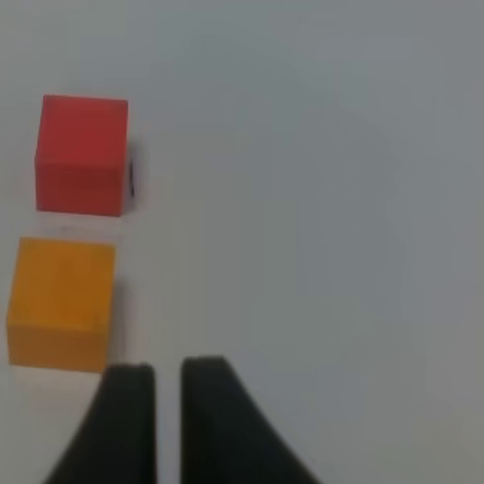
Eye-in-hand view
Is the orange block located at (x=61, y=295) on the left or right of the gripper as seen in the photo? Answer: Left
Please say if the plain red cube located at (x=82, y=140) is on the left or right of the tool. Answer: Left
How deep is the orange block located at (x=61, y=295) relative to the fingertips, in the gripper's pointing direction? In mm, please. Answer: 218 mm
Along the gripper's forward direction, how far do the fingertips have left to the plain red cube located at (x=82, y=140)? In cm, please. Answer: 28.4 cm
